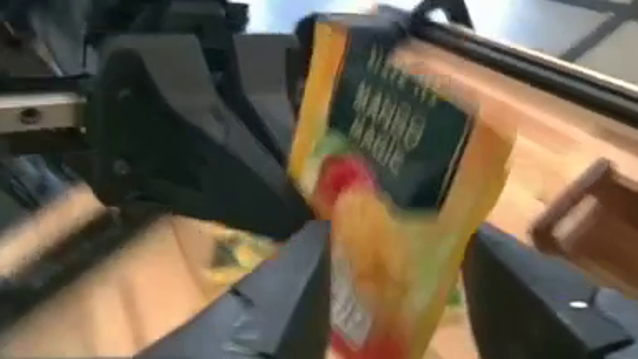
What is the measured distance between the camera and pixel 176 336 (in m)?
0.063

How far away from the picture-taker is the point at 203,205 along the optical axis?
0.165m

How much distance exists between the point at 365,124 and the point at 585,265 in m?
0.274

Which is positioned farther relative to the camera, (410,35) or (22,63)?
(410,35)

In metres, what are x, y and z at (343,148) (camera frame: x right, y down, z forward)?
(0.006, -0.008, 0.128)

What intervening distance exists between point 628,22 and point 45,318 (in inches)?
74.71

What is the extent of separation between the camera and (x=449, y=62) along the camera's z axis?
0.568 metres

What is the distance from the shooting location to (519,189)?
41.0 centimetres

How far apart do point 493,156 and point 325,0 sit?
2930 millimetres

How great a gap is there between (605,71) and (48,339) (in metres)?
1.668

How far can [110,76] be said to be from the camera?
15.8 centimetres

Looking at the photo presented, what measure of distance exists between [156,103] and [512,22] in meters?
2.118

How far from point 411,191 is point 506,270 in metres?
0.033

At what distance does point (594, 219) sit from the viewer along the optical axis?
1.068 feet

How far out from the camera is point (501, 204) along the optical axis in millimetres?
408

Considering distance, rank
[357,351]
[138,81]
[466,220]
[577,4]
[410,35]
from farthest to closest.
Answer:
[577,4], [410,35], [138,81], [357,351], [466,220]

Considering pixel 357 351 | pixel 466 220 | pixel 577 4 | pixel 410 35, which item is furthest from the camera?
pixel 577 4

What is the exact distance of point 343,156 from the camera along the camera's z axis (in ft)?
0.421

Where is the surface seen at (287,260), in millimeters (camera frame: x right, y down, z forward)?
(-5, 13, 86)

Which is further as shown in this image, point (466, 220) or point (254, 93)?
point (254, 93)

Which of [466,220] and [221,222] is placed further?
[221,222]

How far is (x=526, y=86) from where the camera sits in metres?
0.486

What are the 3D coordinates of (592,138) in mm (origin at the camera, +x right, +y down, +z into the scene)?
(216, -33, 410)
